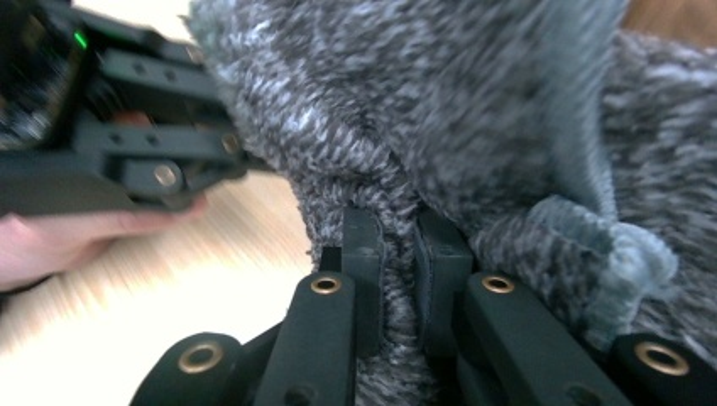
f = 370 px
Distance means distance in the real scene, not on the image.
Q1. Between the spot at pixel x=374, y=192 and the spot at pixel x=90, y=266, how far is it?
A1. 182 millimeters

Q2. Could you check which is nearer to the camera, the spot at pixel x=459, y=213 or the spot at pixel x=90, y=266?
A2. The spot at pixel x=459, y=213

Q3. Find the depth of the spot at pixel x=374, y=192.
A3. 100 millimeters

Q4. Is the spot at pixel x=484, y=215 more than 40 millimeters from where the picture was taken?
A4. Yep

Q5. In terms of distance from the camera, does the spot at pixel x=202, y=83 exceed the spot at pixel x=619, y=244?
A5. Yep

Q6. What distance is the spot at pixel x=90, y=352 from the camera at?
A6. 179 millimeters

